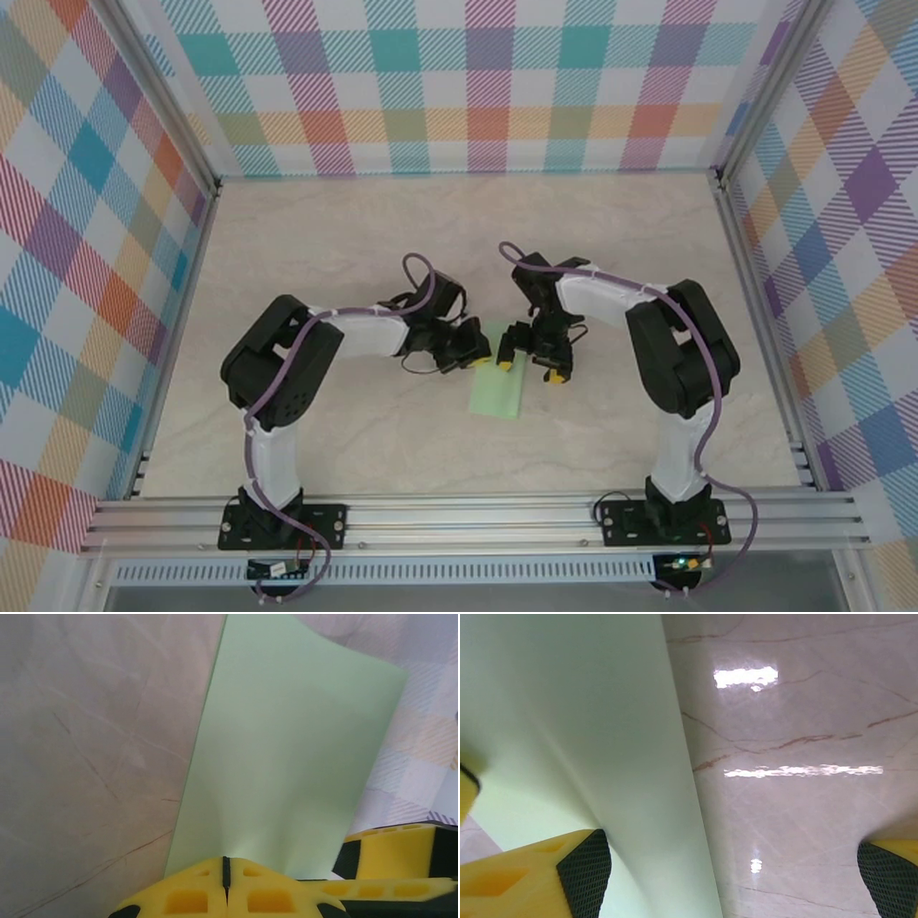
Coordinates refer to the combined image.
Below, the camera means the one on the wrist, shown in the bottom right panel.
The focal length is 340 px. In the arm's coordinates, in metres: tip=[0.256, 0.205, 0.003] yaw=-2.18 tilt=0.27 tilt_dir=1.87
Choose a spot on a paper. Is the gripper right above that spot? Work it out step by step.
Paper: pixel (556, 663)
Going straight down, the gripper lands at: (740, 837)
Offset right in the picture ≈ -0.035 m
Offset up in the picture ≈ 0.054 m
Picture right, in the arm's axes = (cos(yaw), sin(yaw)) = (cos(-2.18), sin(-2.18)) = (-0.572, -0.820)
Picture up, in the arm's axes = (-sin(yaw), cos(yaw)) = (0.820, -0.572)
Move = offset right · picture right + offset up · picture up = -0.035 · (-0.572, -0.820) + 0.054 · (0.820, -0.572) = (0.064, -0.002) m
Target = tip + move = (0.256, 0.205) + (0.064, -0.002) = (0.320, 0.203) m
Distance to move = √(0.064² + (-0.002)²) = 0.064 m
Lined up (within 0.02 m)? 0.064 ≥ 0.02, so no
